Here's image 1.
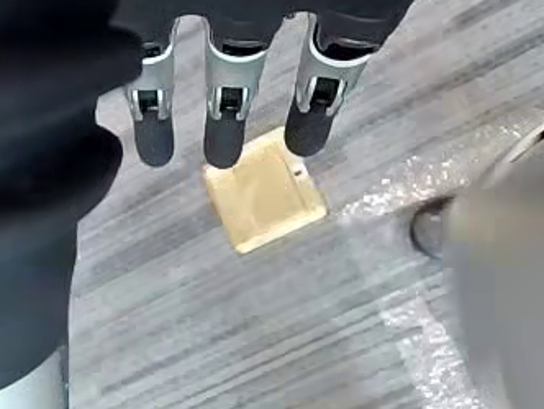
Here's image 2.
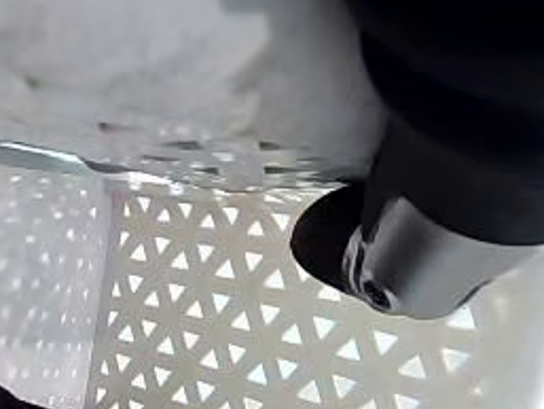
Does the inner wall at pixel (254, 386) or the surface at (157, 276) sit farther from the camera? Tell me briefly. the surface at (157, 276)
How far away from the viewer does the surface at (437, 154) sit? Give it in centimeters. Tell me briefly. 7.9 centimetres, roughly.
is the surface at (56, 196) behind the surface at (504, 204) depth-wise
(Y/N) Y
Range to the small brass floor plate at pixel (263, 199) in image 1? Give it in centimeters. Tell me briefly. Approximately 57.8 centimetres.
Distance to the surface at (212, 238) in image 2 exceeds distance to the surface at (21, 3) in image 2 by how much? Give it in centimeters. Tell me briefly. About 17.2 centimetres further away.
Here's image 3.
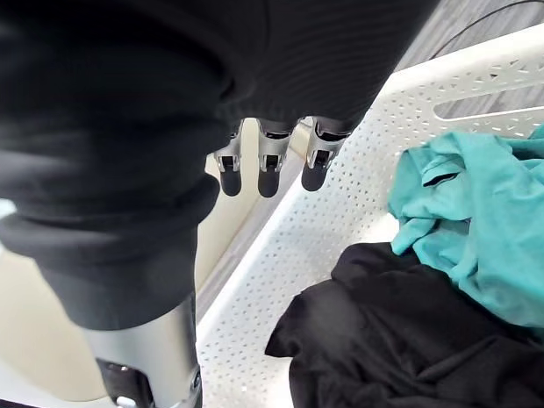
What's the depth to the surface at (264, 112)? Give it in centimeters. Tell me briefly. The surface at (264, 112) sits about 7.6 centimetres away.
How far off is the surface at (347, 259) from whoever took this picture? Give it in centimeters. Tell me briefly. About 28.2 centimetres from the camera.
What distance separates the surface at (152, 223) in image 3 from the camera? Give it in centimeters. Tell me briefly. 5.3 centimetres.
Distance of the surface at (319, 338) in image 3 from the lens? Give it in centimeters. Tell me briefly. About 22.0 centimetres from the camera.
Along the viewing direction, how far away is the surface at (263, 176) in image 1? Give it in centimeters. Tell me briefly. Maybe 57.9 centimetres.
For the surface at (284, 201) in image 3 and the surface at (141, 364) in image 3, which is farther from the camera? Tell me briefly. That's the surface at (284, 201) in image 3.
